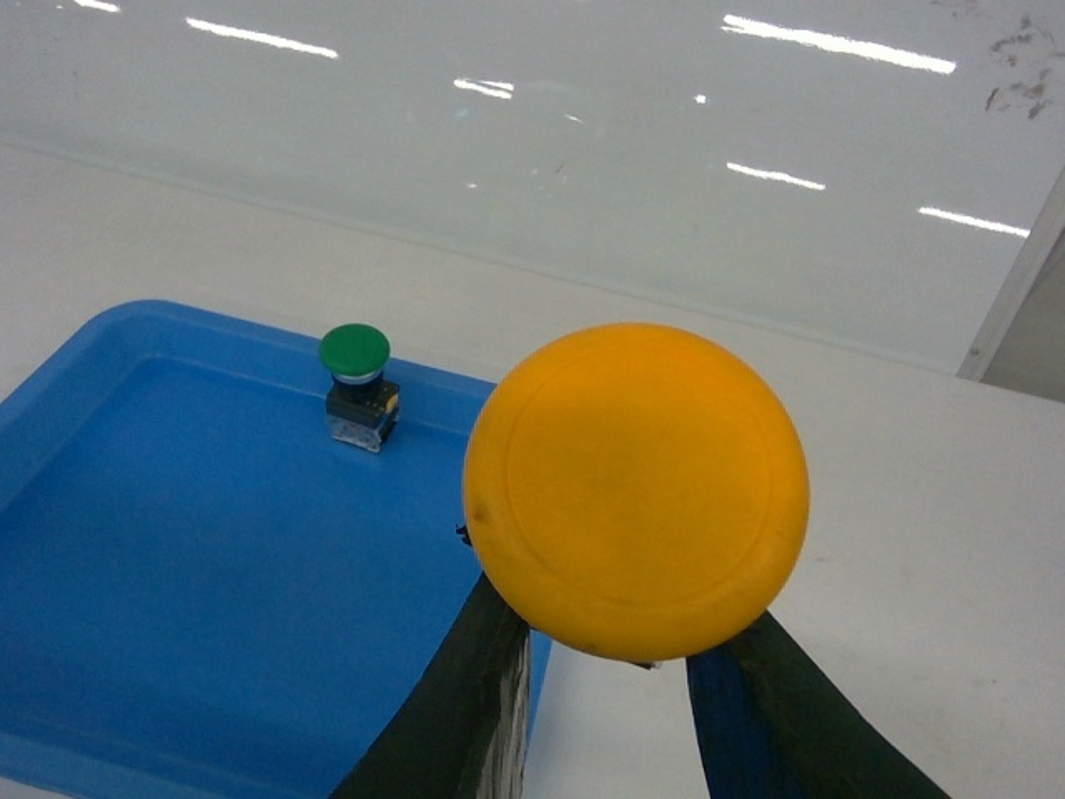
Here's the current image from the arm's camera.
Question: Okay, the yellow button near (638,490) versus the green button near (353,350): which one's closer to the camera?
Answer: the yellow button

